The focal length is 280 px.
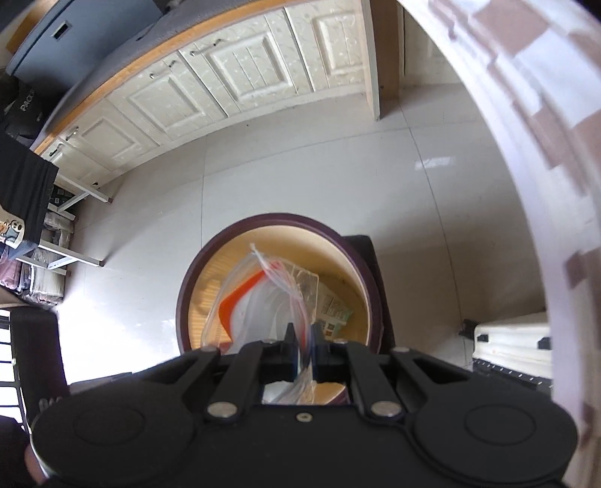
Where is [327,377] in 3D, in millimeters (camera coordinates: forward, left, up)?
(93, -7, -41)

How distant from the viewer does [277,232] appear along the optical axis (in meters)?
0.341

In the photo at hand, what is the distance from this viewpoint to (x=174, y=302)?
2.978ft

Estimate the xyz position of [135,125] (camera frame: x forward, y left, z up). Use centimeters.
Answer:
(86.5, 68.5, 53.8)

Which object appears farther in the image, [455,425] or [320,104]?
[320,104]

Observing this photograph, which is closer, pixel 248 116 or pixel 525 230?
pixel 525 230

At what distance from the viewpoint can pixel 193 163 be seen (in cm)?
102.9

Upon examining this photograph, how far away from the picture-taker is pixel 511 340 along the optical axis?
1.306 ft

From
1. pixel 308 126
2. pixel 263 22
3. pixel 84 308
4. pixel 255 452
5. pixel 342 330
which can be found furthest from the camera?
pixel 84 308

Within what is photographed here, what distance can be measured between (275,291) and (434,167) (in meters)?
0.833

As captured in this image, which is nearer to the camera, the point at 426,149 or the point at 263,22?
the point at 263,22

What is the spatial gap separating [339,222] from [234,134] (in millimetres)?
577

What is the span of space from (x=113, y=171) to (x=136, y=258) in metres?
0.520

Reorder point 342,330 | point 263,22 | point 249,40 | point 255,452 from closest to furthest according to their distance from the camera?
point 255,452, point 342,330, point 263,22, point 249,40

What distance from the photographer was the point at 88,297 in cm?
104.5

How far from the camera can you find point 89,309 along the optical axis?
102.8 centimetres

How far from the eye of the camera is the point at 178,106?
84.1 cm

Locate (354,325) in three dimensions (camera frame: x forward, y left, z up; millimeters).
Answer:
(473, -83, -112)

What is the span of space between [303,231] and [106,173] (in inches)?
52.47

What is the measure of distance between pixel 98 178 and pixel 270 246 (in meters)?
1.328

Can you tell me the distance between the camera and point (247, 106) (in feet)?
3.021

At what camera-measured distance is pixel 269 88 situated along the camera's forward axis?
0.848 metres

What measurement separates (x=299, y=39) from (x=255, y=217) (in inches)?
27.83
